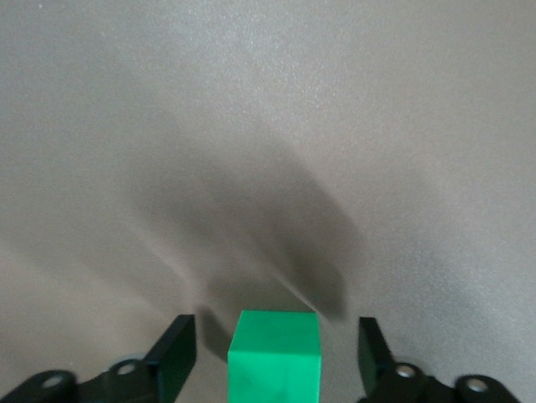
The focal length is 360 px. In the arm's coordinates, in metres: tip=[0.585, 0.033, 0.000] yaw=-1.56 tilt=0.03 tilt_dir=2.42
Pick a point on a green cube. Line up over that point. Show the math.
Green cube: at (275, 368)
Where the gripper would land: (276, 346)
Gap right in the picture ~ 0.003 m
Gap up in the picture ~ 0.013 m (as if seen from straight overhead; perspective puts the point's pixel below the landing spot)
Picture right, in the arm's axes = (cos(yaw), sin(yaw)) = (cos(-1.56), sin(-1.56)) = (0.011, -1.000)
Picture up, in the arm's axes = (-sin(yaw), cos(yaw)) = (1.000, 0.011)
Move = gap right * picture right + gap up * picture up = 0.003 * (0.011, -1.000) + 0.013 * (1.000, 0.011) = (0.013, -0.003) m
New position = tip + move = (0.585, 0.033) + (0.013, -0.003) = (0.598, 0.030) m
Length of the move = sqrt(0.013**2 + (-0.003)**2) = 0.013 m
Lined up before moving (within 0.02 m)? 0.013 < 0.02, so yes
